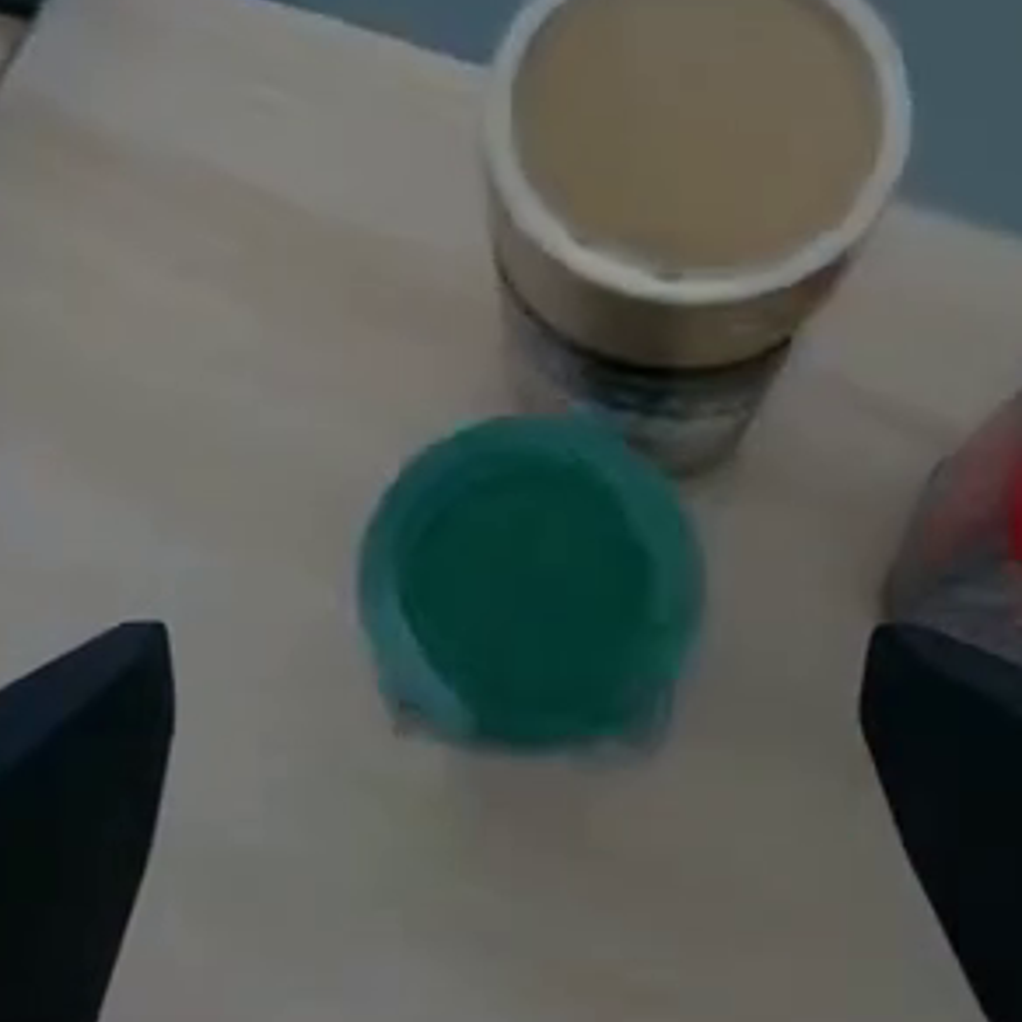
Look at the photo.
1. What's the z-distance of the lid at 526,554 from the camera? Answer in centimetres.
14.7 centimetres
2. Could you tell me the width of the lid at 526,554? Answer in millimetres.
44 millimetres
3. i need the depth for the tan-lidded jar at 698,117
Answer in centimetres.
15.8 centimetres
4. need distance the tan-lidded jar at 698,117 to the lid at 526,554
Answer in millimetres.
66 millimetres
